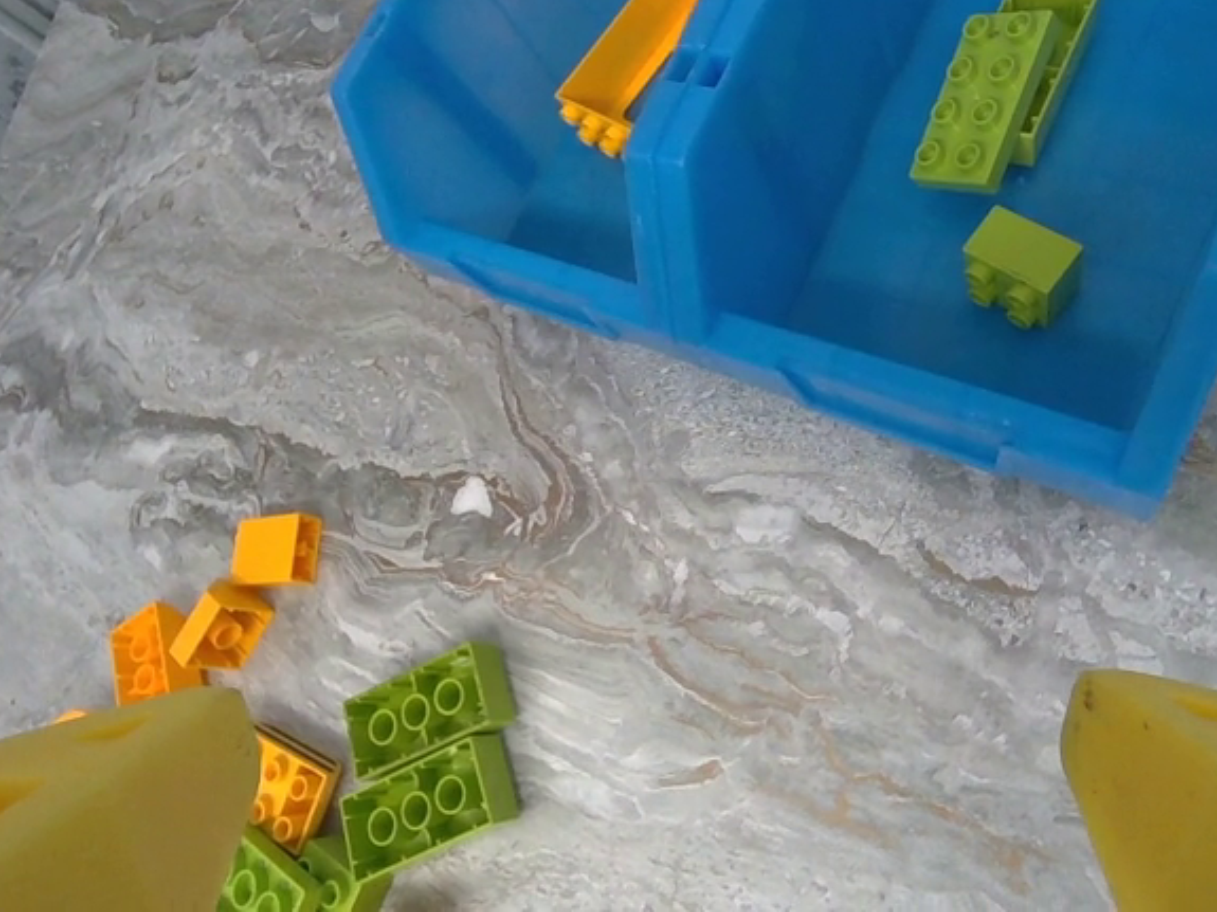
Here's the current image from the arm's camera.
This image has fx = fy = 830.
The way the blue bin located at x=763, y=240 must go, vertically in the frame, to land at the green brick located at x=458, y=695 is down.
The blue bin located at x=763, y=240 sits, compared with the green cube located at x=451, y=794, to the right in the photo.
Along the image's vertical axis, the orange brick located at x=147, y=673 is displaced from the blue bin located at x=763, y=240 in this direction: down.
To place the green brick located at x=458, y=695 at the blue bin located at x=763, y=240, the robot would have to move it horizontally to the right in the image.
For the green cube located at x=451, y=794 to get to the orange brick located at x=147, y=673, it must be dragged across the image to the left.
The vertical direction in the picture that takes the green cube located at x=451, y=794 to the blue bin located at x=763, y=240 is up.
